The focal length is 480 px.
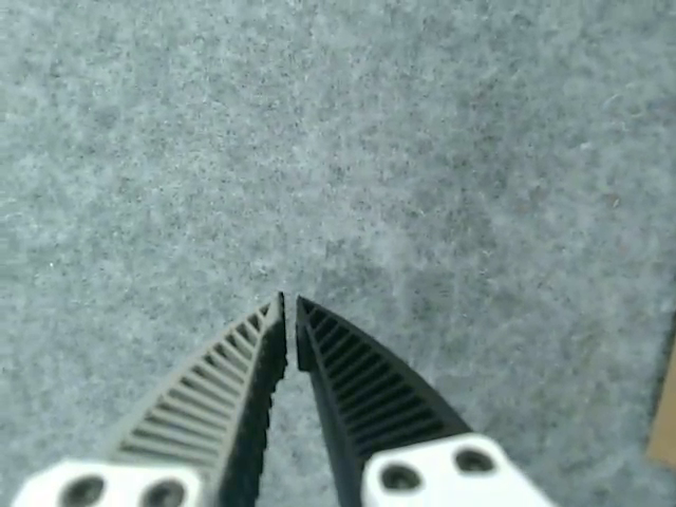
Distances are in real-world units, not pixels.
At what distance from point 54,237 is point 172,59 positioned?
2.77 inches

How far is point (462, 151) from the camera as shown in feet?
0.536

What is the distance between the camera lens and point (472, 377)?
6.02 inches

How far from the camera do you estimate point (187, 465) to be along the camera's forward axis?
0.257 ft

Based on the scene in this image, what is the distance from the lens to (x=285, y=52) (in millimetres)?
165

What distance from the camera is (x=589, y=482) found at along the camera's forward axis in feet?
0.494

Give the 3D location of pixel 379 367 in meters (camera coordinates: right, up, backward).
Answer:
(0.009, -0.024, -0.103)

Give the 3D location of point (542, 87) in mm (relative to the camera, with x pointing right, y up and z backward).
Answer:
(72, 59, -168)

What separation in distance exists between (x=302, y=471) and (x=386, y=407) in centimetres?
6.7

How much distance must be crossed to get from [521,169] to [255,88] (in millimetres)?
95

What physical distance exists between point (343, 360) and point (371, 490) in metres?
0.038

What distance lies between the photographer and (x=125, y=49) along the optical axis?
162mm

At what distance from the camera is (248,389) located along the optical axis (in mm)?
96

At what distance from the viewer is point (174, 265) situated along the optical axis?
5.98 inches

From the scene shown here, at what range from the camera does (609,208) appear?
0.537 feet

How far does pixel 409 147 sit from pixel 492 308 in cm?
6.1

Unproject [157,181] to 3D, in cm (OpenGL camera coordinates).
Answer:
(-5.8, 2.4, -15.6)

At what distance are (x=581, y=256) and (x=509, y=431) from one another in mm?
63
